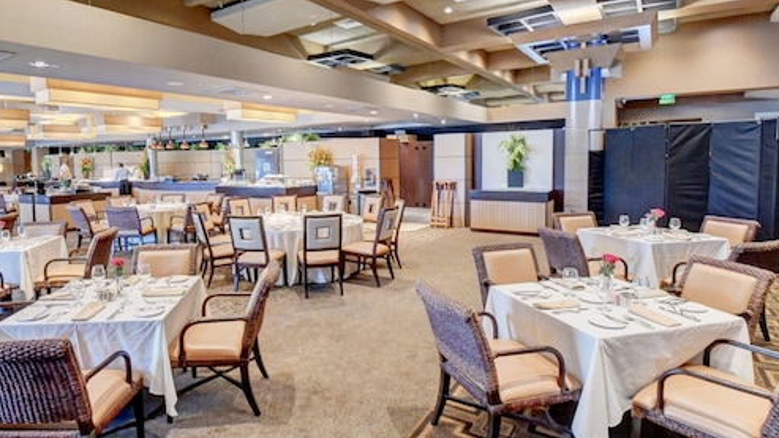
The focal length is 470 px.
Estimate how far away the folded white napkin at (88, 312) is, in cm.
278.3
